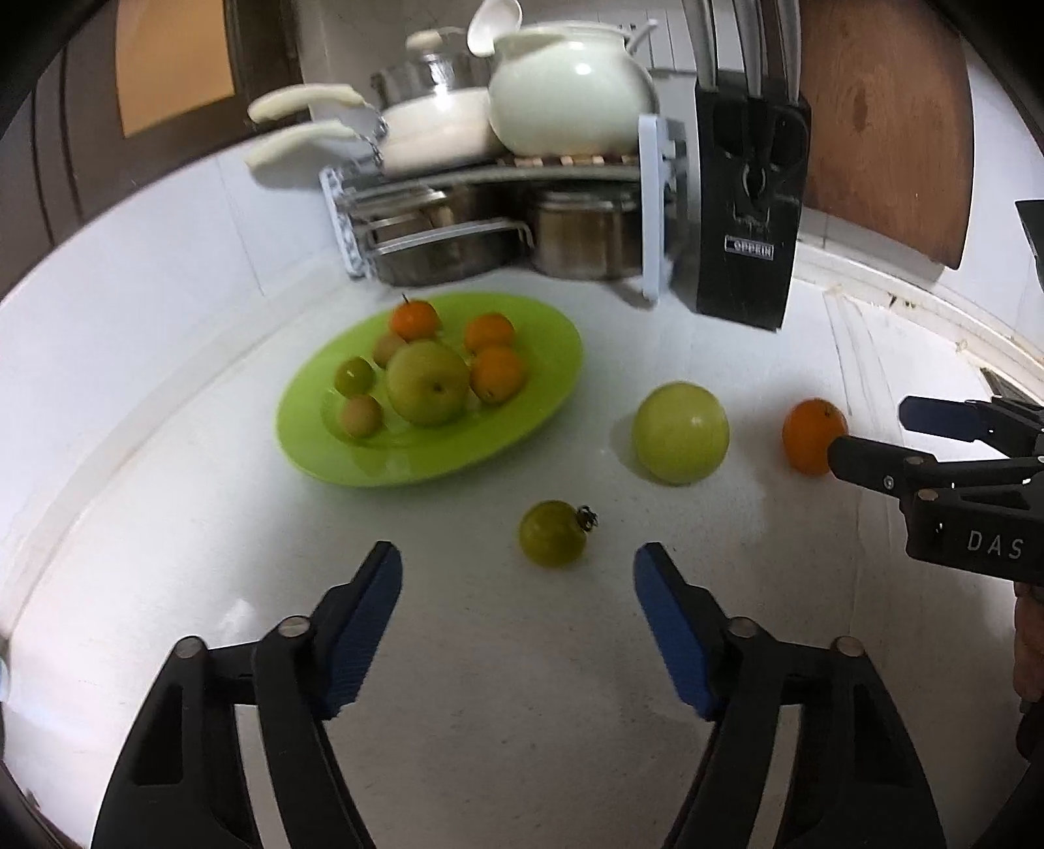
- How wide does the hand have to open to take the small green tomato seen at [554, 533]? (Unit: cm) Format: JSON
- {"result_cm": 3}
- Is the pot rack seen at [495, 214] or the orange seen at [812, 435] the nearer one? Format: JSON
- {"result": "orange"}
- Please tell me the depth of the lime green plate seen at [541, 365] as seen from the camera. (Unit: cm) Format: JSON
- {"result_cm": 26}
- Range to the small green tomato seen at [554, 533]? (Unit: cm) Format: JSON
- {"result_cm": 16}
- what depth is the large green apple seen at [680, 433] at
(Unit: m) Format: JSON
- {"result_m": 0.17}
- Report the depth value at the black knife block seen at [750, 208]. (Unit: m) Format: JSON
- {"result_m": 0.24}
